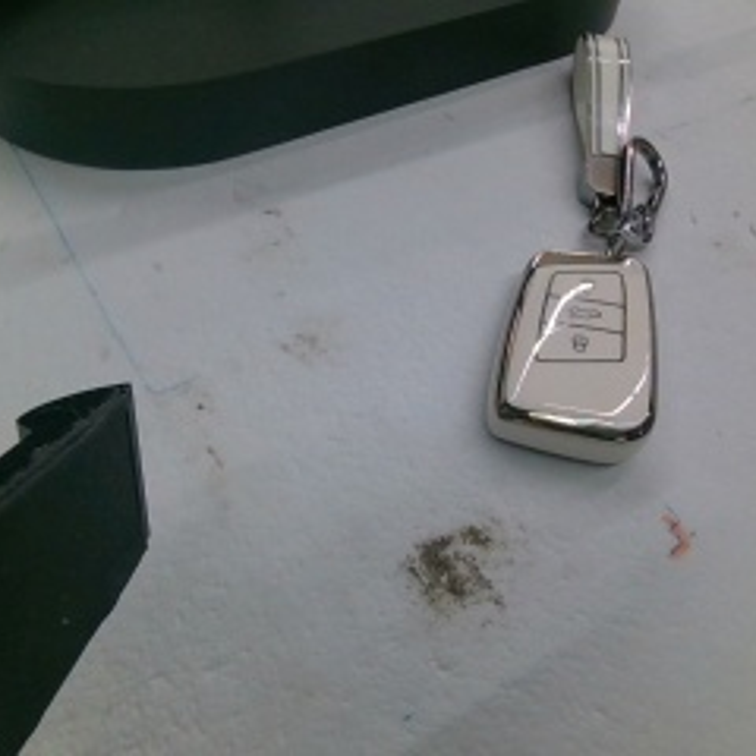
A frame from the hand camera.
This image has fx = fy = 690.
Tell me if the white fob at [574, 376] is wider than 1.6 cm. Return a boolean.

True

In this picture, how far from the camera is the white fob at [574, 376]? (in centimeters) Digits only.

17.4

